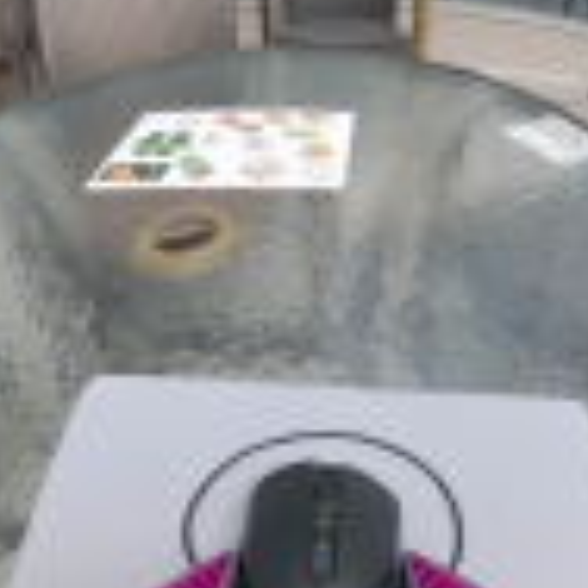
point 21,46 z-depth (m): 2.091
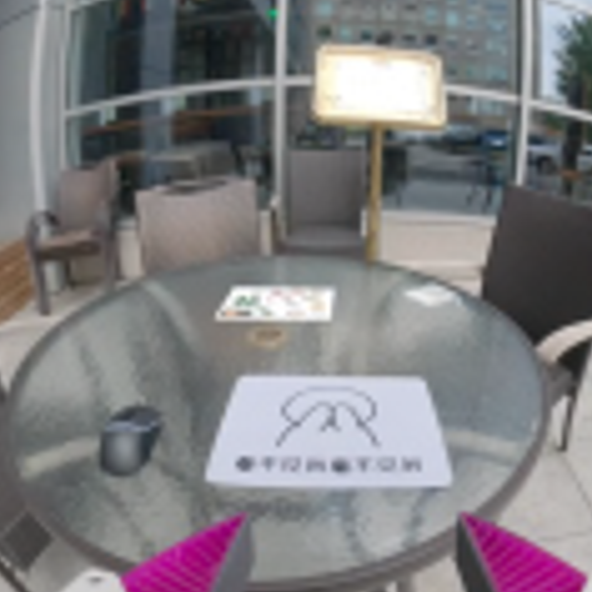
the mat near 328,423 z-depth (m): 0.516
